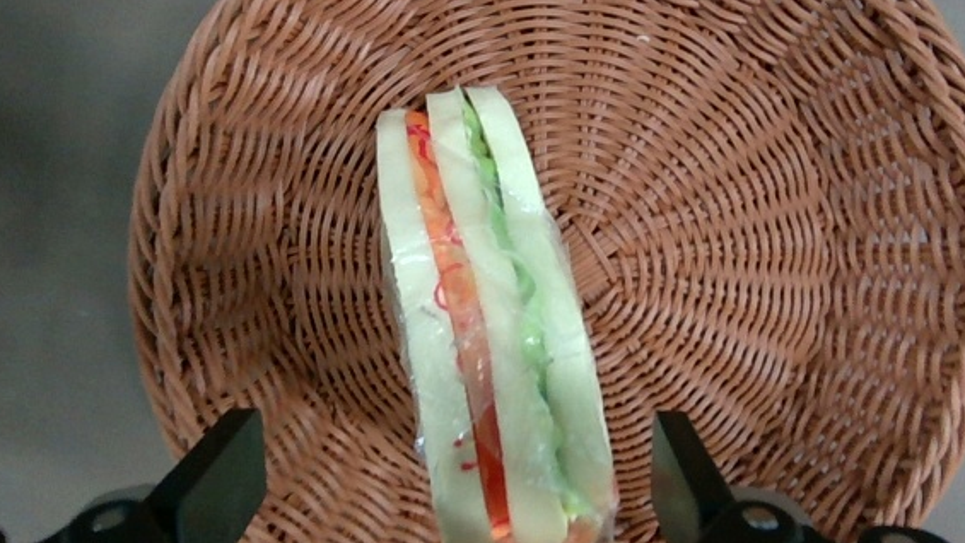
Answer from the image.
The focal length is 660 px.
Question: In relation to the sandwich at (492,338), is the basket at (781,134) right or left in the image?
A: left
B: right
Answer: B: right

Question: In this photo, which way must the basket at (781,134) travel vertically to reach the sandwich at (492,338): up or down?
A: up
B: down
Answer: B: down

Question: Advancing 2 in: do the gripper fingertips pass the basket at (781,134)?
A: No
B: Yes
Answer: A: No

